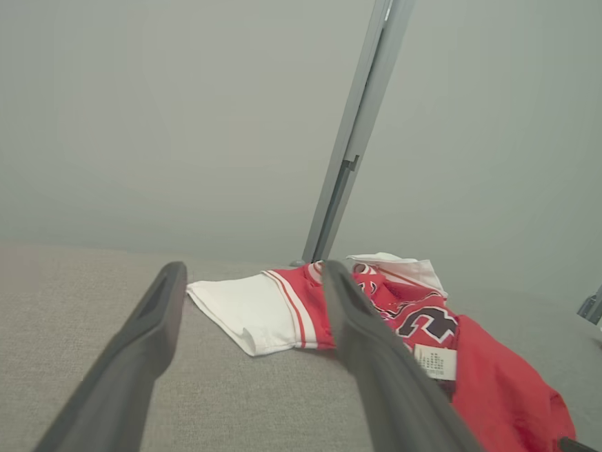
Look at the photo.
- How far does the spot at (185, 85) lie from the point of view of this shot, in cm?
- 59.2 cm
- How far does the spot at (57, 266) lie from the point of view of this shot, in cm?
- 33.9 cm
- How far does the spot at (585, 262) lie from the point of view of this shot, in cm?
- 108.6 cm
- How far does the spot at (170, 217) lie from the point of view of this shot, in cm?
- 66.9 cm
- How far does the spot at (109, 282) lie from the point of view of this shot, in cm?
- 33.3 cm
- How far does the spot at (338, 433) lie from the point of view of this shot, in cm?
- 23.5 cm
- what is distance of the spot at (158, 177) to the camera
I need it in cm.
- 63.4 cm
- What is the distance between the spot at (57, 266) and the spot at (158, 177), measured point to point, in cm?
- 32.5 cm
